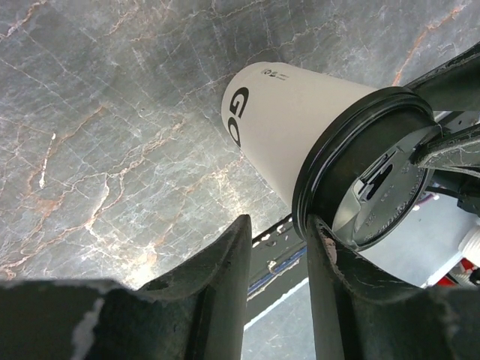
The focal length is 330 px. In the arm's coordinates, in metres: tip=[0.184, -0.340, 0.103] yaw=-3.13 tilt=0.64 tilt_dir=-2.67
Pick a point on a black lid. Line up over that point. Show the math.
Black lid: pixel (361, 184)
Going straight down, the gripper lands at: (194, 137)
Error right in the image ≈ 0.025 m
Error up in the image ≈ 0.025 m (measured parallel to the ground, though from here the point appears below the landing spot)
Image right, in the arm's axes = (cos(yaw), sin(yaw)) = (cos(-3.13), sin(-3.13)) = (-1.000, -0.012)
Image up, in the arm's axes = (-sin(yaw), cos(yaw)) = (0.012, -1.000)
Move = error right × image right + error up × image up = 0.025 × (-1.000, -0.012) + 0.025 × (0.012, -1.000) = (-0.025, -0.025) m
New position = tip + move = (0.184, -0.340) + (-0.025, -0.025) = (0.159, -0.365) m
Distance to move = √((-0.025)² + (-0.025)²) = 0.035 m
Lined up before moving (within 0.02 m)? 0.035 ≥ 0.02, so no
